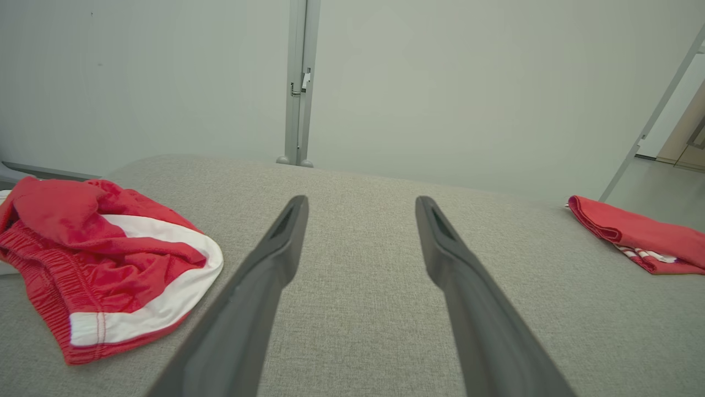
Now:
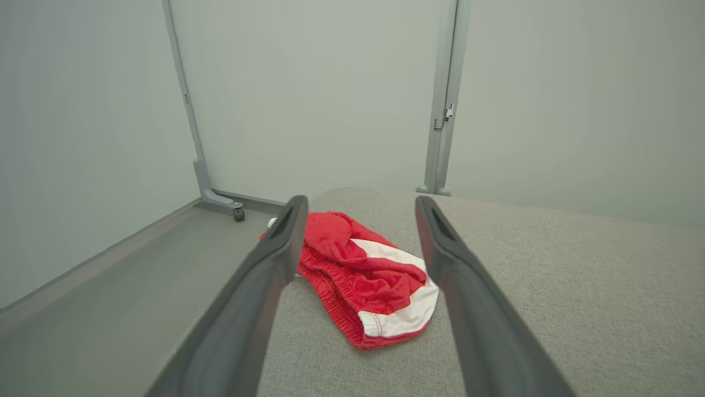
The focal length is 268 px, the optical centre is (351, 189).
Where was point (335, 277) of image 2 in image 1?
[56, 268]
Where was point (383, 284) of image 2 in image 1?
[131, 272]
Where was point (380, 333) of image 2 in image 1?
[101, 339]
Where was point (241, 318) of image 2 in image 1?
on the gripper
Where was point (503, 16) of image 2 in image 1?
out of view
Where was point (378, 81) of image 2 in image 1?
[223, 31]
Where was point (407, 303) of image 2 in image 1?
[157, 293]
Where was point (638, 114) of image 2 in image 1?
[469, 95]
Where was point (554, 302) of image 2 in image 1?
[352, 271]
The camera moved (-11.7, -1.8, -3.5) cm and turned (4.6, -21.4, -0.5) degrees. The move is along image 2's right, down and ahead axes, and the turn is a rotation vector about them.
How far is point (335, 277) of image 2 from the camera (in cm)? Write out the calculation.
Match in image 1: (56, 268)
Lens distortion: too large to triangulate
Depth by eye ~ 27.5 cm
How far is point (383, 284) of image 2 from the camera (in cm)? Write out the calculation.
Match in image 1: (131, 272)
Lens distortion: small
Corrected for the turn = (131, 272) rotated by (-4.6, 21.4, 0.5) degrees = (260, 277)
Shift in x = 260 - 383 = -123 px
Pixels from centre = 260 - 351 = -91 px
Depth = (focal length * move right - pixels from centre * move ahead) / shift = (268 * (-11.7) - (-91) * (-3.5)) / (-123) = (-3135.6 - 318.5) / (-123) = -3454.1 / (-123) = 28.1 cm
